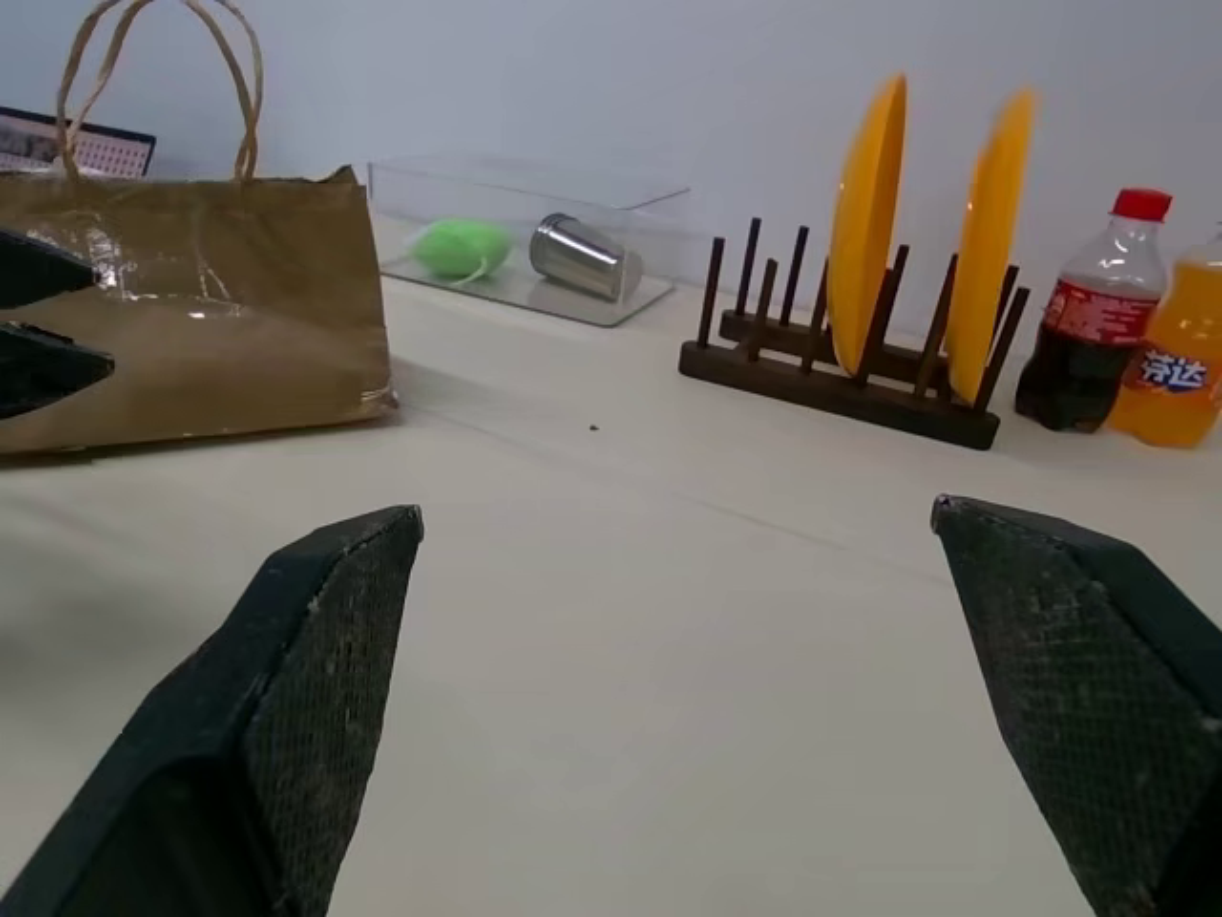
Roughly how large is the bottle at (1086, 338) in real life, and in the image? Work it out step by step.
Real size ≈ 15.8 cm
Edge pixels: (1047, 427), (1153, 190)
Size in the image = √((1153 − 1047)² + (427 − 190)²) = 260 px
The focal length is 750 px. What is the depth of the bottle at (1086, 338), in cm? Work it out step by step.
Depth = focal length × real size / size in the image = 750 × 15.8 / 260 = 45.6 cm
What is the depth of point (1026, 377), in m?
0.53
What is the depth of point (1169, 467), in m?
0.48
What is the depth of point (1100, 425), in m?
0.52
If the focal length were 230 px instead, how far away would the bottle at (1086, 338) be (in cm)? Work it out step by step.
Depth = focal length × real size / size in the image = 230 × 15.8 / 260 = 14.0 cm
